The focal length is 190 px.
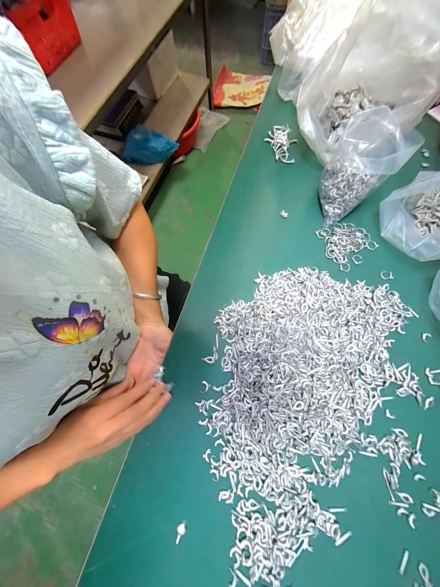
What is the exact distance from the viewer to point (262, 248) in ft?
1.161

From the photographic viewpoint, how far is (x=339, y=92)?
1.342ft

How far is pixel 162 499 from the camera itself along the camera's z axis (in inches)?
9.78

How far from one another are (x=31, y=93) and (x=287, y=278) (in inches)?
13.21

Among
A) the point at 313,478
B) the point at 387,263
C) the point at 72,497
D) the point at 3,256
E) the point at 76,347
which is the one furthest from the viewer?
the point at 72,497

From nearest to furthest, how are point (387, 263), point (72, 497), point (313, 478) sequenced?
point (313, 478) < point (387, 263) < point (72, 497)

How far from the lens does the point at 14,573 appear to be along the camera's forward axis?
776 mm

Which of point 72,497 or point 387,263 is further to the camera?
point 72,497

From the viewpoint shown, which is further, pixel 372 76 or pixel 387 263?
pixel 372 76

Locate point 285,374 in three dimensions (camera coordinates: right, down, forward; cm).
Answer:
(9.2, 11.3, 27.1)

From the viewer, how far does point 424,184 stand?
0.295 metres

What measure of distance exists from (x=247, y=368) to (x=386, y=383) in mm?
207

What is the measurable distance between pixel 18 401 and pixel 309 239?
420 millimetres

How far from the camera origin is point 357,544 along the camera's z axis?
0.767 feet

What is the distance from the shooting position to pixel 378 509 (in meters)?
0.247

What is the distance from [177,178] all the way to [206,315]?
133.2 cm

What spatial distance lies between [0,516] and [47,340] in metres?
1.410

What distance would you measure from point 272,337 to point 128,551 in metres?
0.313

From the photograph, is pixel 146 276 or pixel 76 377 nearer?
pixel 76 377

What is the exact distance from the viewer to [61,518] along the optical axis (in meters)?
0.809

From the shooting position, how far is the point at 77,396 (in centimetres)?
19.7

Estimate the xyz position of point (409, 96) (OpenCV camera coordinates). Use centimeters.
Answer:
(29.5, -30.6, 30.3)

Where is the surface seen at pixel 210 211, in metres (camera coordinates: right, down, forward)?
(-0.059, -0.499, 1.187)
